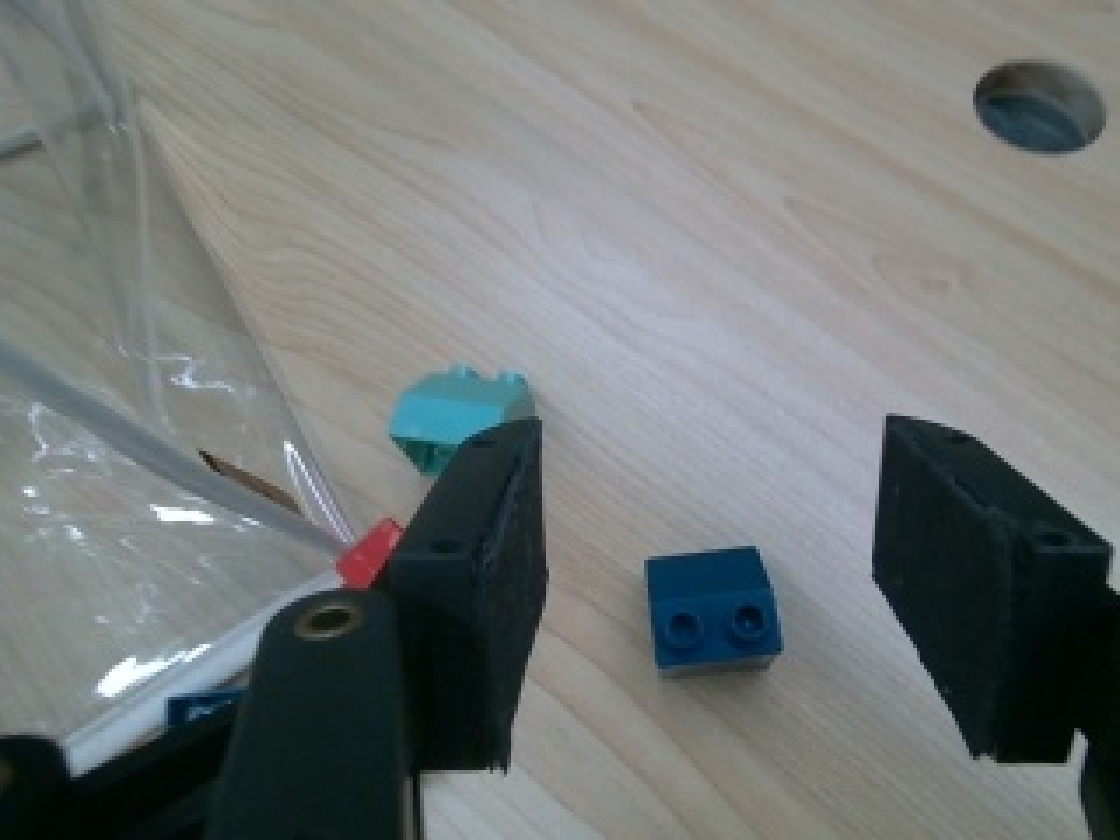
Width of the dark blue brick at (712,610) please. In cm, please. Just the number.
3.1
